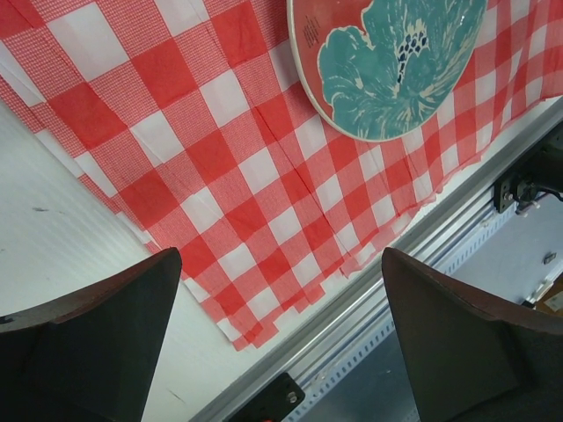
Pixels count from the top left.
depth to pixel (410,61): 303 millimetres
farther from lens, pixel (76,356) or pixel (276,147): pixel (276,147)
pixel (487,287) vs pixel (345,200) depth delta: 323 millimetres
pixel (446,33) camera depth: 308 millimetres
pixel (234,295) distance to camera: 321 millimetres
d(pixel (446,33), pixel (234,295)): 309 millimetres
